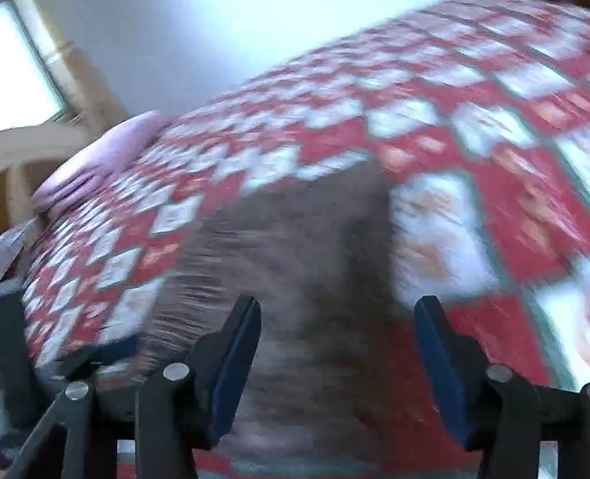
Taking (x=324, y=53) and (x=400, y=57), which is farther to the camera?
(x=324, y=53)

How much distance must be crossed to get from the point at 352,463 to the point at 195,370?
0.415ft

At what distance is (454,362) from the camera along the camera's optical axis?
0.078m

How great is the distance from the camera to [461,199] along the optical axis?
26.2 centimetres

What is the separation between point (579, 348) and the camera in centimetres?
13.4

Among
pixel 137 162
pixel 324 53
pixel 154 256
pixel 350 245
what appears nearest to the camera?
pixel 350 245

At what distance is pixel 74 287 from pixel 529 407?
2.272 ft

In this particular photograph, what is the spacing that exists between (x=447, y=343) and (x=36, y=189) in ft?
5.547

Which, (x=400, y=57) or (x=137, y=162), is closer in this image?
(x=400, y=57)

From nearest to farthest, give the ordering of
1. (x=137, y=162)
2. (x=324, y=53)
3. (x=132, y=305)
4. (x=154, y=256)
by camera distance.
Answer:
(x=132, y=305), (x=154, y=256), (x=324, y=53), (x=137, y=162)

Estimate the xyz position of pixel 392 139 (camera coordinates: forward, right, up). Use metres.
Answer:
(0.382, 0.111, 0.114)

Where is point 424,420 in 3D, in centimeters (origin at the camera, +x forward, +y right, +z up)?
(15.9, 6.5, -9.7)

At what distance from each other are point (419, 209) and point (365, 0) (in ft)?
6.637

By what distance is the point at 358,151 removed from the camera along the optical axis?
39.9cm

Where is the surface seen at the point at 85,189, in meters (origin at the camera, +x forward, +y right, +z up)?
(1.102, -0.760, 0.164)

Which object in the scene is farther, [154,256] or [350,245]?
[154,256]

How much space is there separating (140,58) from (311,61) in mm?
1615

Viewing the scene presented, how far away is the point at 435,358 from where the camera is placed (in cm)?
8.9

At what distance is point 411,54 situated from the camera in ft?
1.988

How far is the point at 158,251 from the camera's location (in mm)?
493

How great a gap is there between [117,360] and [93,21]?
251.8 centimetres

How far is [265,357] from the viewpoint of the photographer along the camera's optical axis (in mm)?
229

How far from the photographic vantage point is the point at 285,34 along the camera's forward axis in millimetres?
1882
